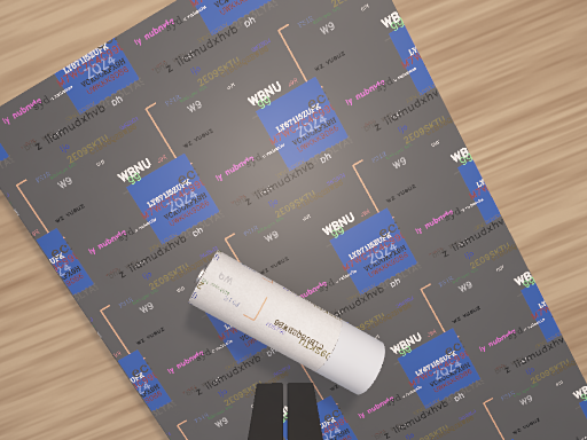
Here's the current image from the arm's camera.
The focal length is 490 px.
**What two moves in the plane normal to the approach direction would put the TCP in line with the book at (299,199)?
(1) right 1 centimeter, down 4 centimeters
(2) right 1 centimeter, up 4 centimeters**
(2)

**How much should the hand move in the plane at right angles to the fingers to point right at point (576,236)?
(1) right 12 centimeters, down 2 centimeters
(2) right 12 centimeters, up 2 centimeters
(3) left 12 centimeters, down 2 centimeters
(4) left 12 centimeters, up 2 centimeters**
(2)

**In the robot's wrist image, does the tool tip move up or down to aim at point (275,279)?
(1) down
(2) up**
(2)

**Can you tell me the distance from the gripper's fingers to the battery at (288,323)?
(1) 3 centimeters
(2) 7 centimeters
(3) 13 centimeters**
(1)

